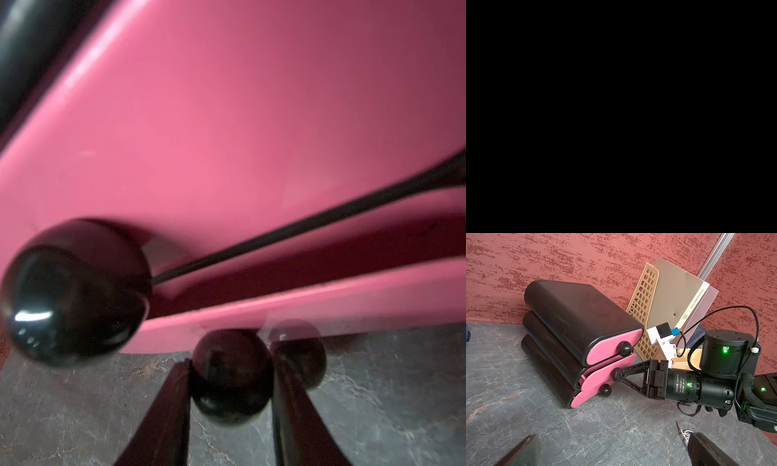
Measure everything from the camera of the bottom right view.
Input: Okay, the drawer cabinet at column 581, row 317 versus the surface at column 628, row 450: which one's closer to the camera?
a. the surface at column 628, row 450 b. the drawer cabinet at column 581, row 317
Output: b
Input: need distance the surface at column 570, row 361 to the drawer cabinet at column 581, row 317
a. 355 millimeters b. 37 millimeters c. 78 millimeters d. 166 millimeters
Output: c
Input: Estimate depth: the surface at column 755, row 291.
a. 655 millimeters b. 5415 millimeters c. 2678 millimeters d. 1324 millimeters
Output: a
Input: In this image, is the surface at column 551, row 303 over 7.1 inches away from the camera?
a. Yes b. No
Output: a
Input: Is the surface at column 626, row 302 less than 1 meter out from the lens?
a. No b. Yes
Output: b
